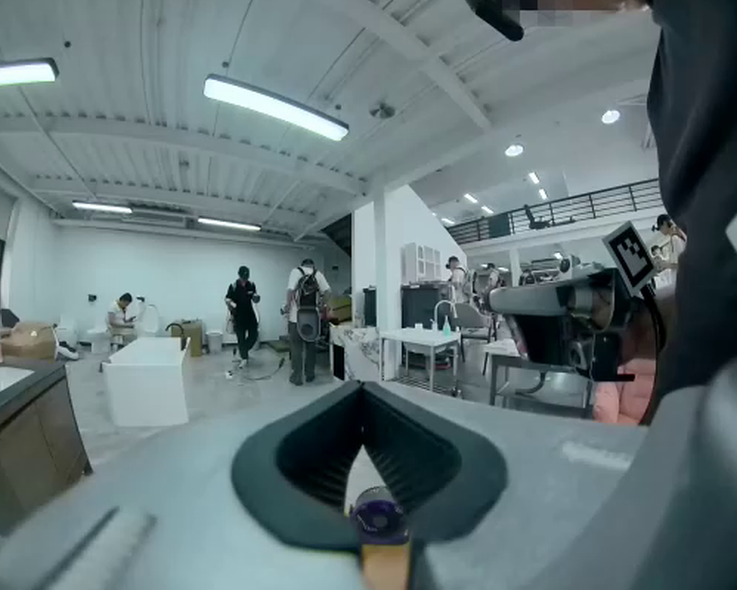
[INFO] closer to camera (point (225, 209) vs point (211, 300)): point (225, 209)
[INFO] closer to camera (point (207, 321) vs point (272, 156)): point (272, 156)
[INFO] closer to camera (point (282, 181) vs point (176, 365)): point (176, 365)
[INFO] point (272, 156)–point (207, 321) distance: 3.6m
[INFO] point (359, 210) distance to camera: 3.4m
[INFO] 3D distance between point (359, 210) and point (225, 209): 2.3m
